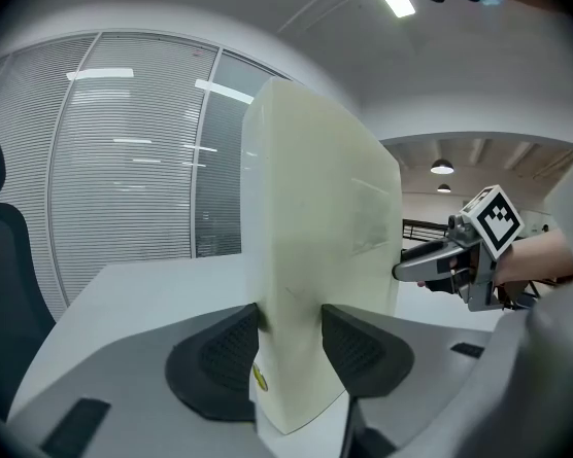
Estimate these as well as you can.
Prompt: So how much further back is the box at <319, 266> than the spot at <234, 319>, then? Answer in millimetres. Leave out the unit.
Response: 28

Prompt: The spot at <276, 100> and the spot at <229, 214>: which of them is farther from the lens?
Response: spot at <229, 214>

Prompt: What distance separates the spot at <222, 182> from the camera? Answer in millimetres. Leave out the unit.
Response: 1102

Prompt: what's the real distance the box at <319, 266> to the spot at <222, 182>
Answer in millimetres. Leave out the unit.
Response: 1183

